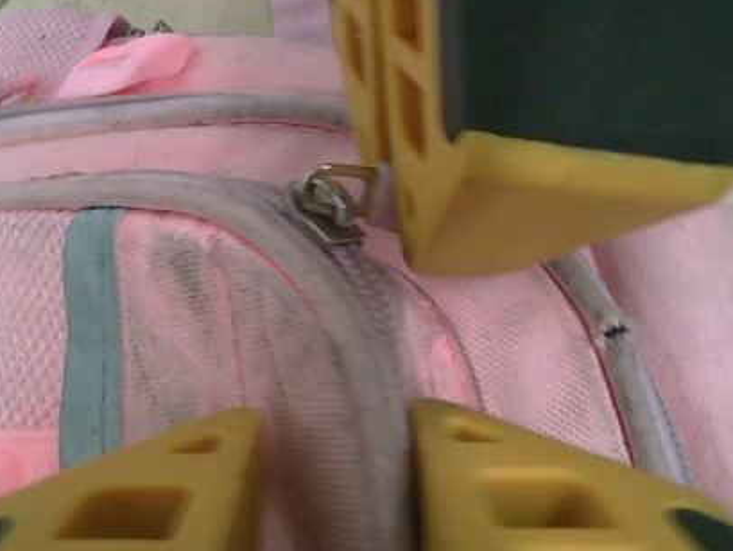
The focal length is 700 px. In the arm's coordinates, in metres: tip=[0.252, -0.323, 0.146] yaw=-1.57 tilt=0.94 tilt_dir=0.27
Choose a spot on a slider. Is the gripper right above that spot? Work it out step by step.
Slider: pixel (336, 200)
Spot straight below the gripper: (330, 432)
Offset right in the picture ≈ 0.005 m
Offset up in the picture ≈ 0.029 m
Picture right, in the arm's axes = (cos(yaw), sin(yaw)) = (cos(-1.57), sin(-1.57)) = (0.001, -1.000)
Picture up, in the arm's axes = (-sin(yaw), cos(yaw)) = (1.000, 0.001)
Move = offset right · picture right + offset up · picture up = 0.005 · (0.001, -1.000) + 0.029 · (1.000, 0.001) = (0.029, -0.005) m
Target = tip + move = (0.252, -0.323) + (0.029, -0.005) = (0.281, -0.328) m
Distance to move = √(0.029² + (-0.005)²) = 0.029 m
Lined up (within 0.02 m)? 0.029 ≥ 0.02, so no
